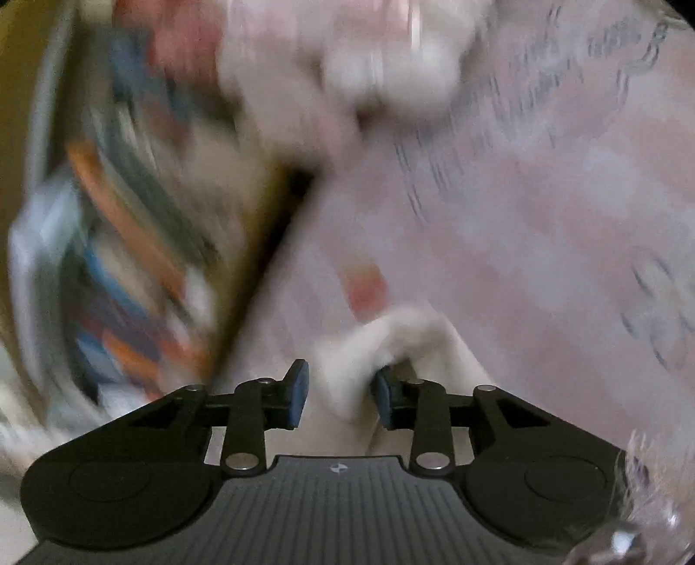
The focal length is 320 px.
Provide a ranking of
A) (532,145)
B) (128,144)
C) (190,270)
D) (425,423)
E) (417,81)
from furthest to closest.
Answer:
(190,270), (128,144), (417,81), (532,145), (425,423)

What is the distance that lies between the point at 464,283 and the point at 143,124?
31.4cm

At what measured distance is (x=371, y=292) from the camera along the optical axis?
19.8 cm

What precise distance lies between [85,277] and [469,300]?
0.419m

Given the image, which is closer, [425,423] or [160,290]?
[425,423]

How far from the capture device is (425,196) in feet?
0.555

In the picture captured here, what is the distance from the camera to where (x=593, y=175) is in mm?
94

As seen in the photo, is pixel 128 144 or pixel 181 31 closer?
pixel 181 31

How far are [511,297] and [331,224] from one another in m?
0.150

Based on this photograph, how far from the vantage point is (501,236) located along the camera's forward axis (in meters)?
0.131

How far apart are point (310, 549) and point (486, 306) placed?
125mm

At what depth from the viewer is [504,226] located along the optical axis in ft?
0.426

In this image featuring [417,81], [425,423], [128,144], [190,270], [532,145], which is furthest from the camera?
[190,270]

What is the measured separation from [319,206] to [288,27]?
0.487 feet

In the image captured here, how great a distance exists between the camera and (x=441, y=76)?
13.9 centimetres

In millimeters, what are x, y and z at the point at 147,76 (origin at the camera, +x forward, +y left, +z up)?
(211, 175, 195)

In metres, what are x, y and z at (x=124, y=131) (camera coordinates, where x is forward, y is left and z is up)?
(0.242, 0.212, 0.156)

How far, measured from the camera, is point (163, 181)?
11.63 inches

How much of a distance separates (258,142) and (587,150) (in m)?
0.252

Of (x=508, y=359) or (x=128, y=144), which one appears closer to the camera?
(x=508, y=359)

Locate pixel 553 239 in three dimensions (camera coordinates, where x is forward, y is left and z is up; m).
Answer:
(0.110, -0.088, 0.020)

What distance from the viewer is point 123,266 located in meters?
0.348

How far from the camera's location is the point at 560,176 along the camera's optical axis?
0.351 ft
